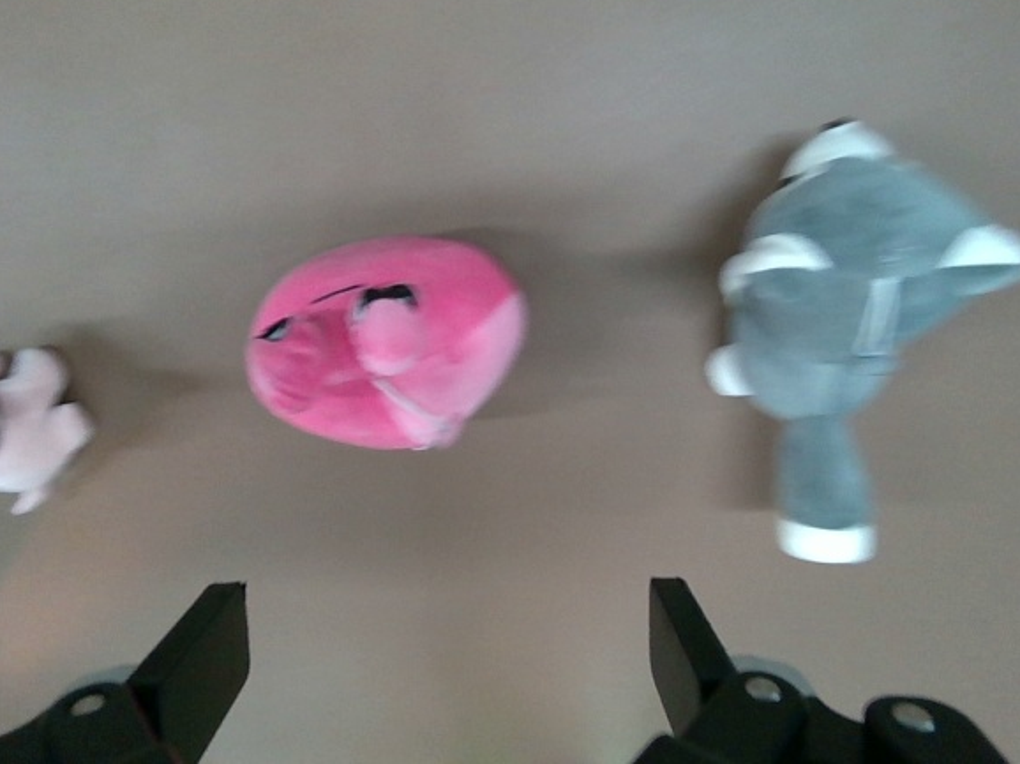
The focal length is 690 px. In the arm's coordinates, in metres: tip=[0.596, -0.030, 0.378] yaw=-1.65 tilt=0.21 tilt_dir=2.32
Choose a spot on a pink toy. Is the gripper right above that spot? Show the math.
Pink toy: at (390, 336)
Going straight down, the gripper lands at: (545, 289)
Gap right in the picture ≈ -0.073 m
Gap up in the picture ≈ 0.007 m (measured parallel to the ground, though from here the point appears below the landing spot)
Picture right, in the arm's axes = (cos(yaw), sin(yaw)) = (cos(-1.65), sin(-1.65)) = (-0.079, -0.997)
Picture up, in the arm's axes = (-sin(yaw), cos(yaw)) = (0.997, -0.079)
Move = gap right * picture right + gap up * picture up = -0.073 * (-0.079, -0.997) + 0.007 * (0.997, -0.079) = (0.013, 0.072) m
Goal = tip + move = (0.596, -0.030) + (0.013, 0.072) = (0.609, 0.042) m
Length of the move = sqrt(0.013^2 + 0.072^2) = 0.073 m
Lined up (within 0.02 m)? 0.073 >= 0.02, so no
